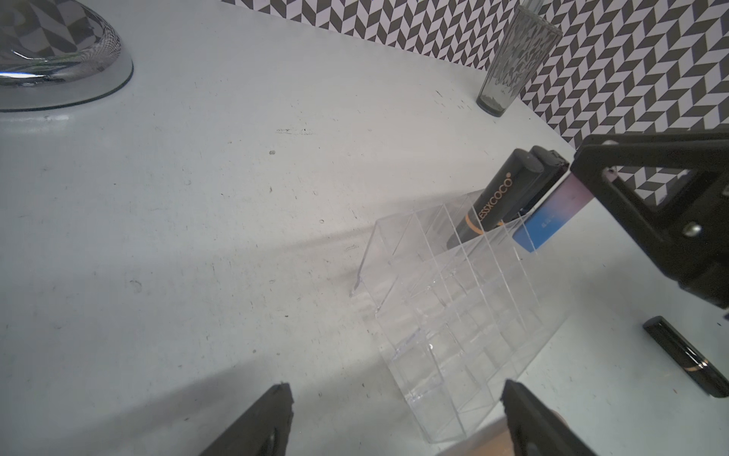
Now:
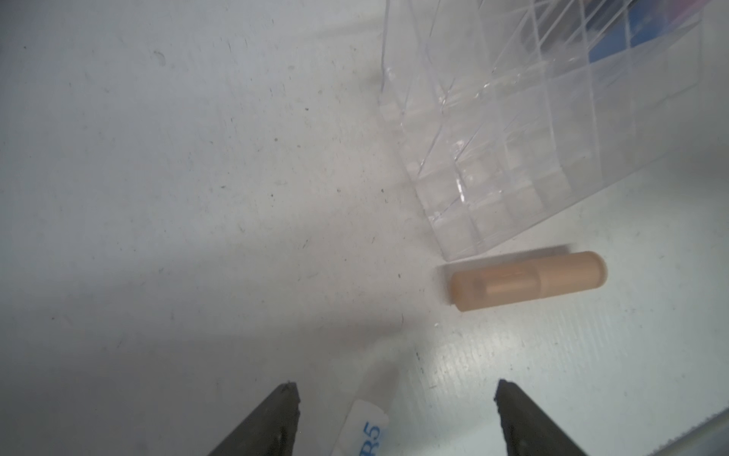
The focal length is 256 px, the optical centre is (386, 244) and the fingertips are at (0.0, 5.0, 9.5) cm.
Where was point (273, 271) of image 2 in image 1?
out of view
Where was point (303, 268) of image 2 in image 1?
out of view
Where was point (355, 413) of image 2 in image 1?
out of view
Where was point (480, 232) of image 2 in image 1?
[453, 402]
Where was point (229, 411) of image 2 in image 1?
out of view
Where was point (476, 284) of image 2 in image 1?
out of view
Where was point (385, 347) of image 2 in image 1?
out of view
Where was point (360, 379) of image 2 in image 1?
out of view
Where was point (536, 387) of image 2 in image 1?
out of view
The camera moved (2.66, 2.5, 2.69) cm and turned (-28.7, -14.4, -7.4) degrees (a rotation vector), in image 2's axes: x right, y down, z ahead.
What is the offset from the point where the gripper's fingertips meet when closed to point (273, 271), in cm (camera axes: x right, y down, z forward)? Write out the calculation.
In image 1: out of view, so can't triangulate
Depth ≈ 13.6 cm
Right of the camera = (x - centre x) · depth / focal length = (273 - 386) · 13.6 / 256 = -6.0 cm
Down from the camera = (y - centre y) · depth / focal length = (271 - 244) · 13.6 / 256 = 1.4 cm
From the fingertips = (right, down, depth) - fingertips = (-6.0, 1.4, 13.6) - (0.0, 5.0, 9.5) = (-6.0, -3.6, 4.1) cm
Between the fingers? no
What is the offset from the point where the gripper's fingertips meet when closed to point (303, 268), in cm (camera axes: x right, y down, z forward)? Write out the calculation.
In image 1: out of view, so can't triangulate
Depth ≈ 13.9 cm
Right of the camera = (x - centre x) · depth / focal length = (303 - 386) · 13.9 / 256 = -4.5 cm
Down from the camera = (y - centre y) · depth / focal length = (268 - 244) · 13.9 / 256 = 1.3 cm
From the fingertips = (right, down, depth) - fingertips = (-4.5, 1.3, 13.9) - (0.0, 5.0, 9.5) = (-4.5, -3.7, 4.4) cm
Between the fingers? no
